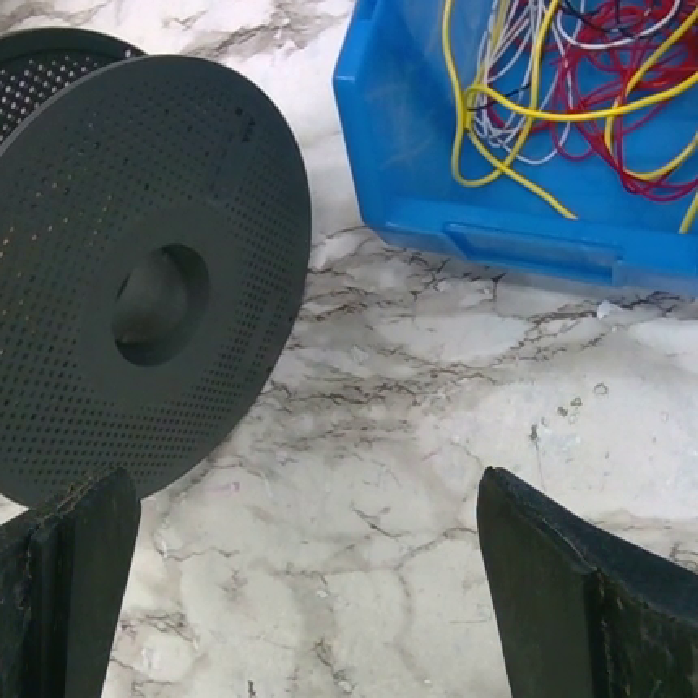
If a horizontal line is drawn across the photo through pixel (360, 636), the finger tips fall above it.
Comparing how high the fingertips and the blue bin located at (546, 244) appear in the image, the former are lower.
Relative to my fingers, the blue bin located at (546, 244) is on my right.
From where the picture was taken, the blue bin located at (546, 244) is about 28.5 cm away.
